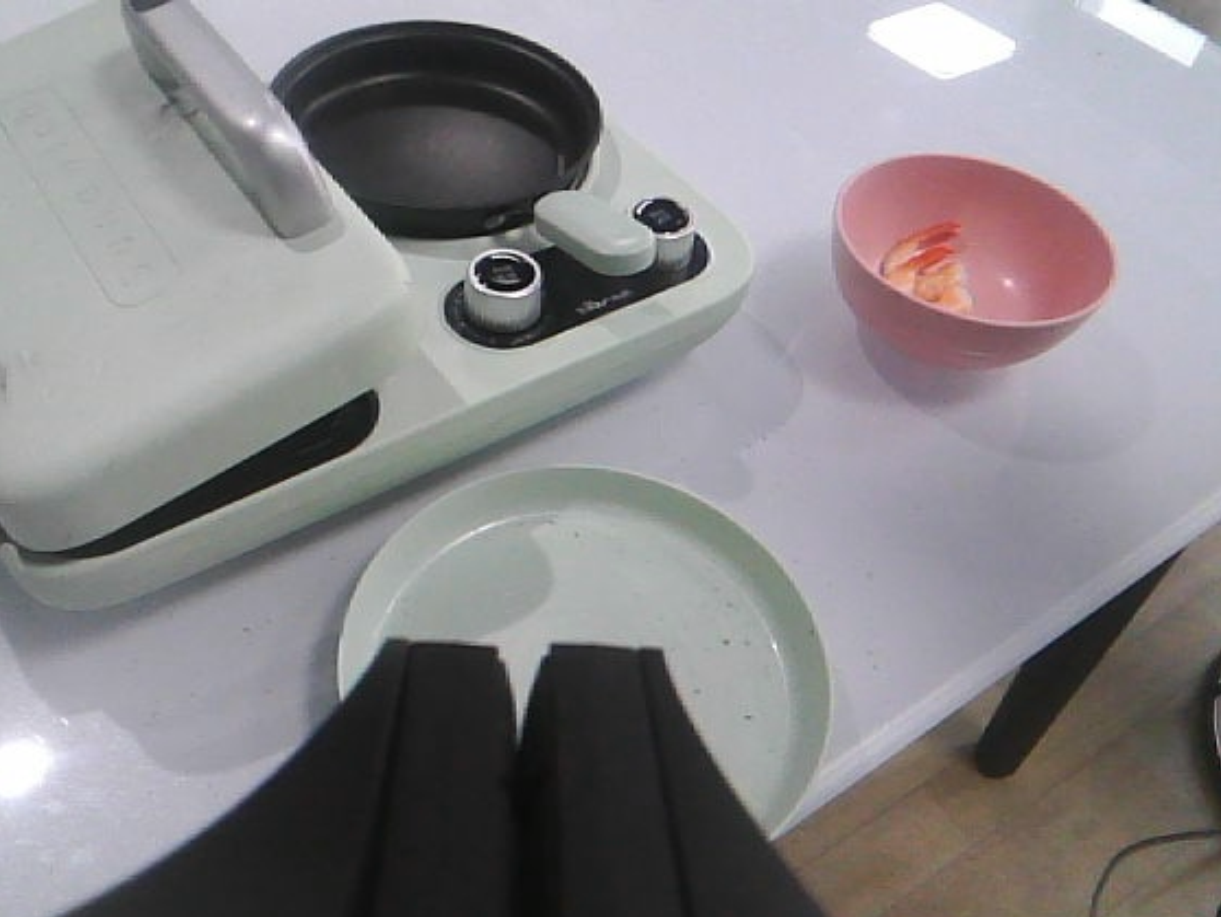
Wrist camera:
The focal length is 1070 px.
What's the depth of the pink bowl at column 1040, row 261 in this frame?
about 55.7 centimetres
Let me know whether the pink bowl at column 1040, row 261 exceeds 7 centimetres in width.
yes
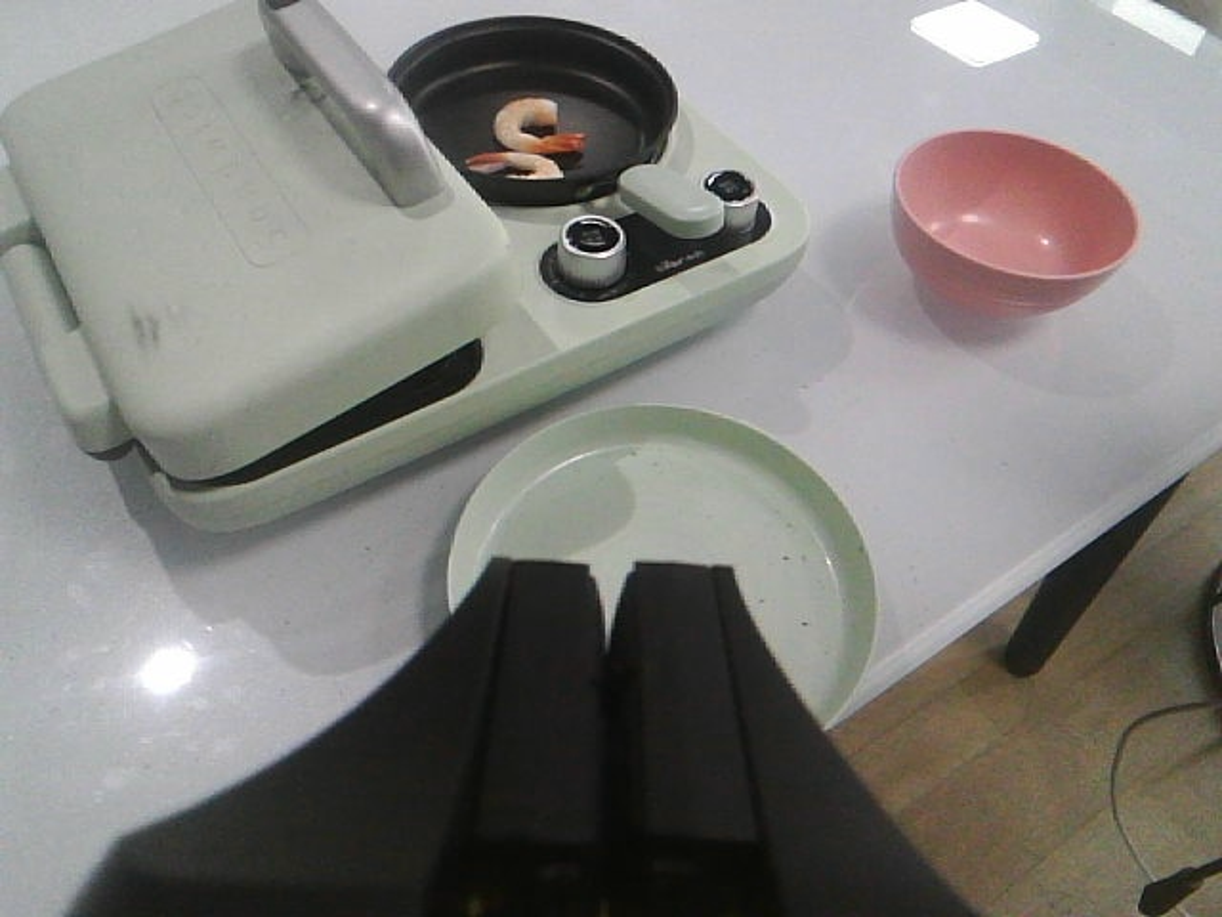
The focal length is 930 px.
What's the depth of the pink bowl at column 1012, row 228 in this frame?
about 57.2 centimetres
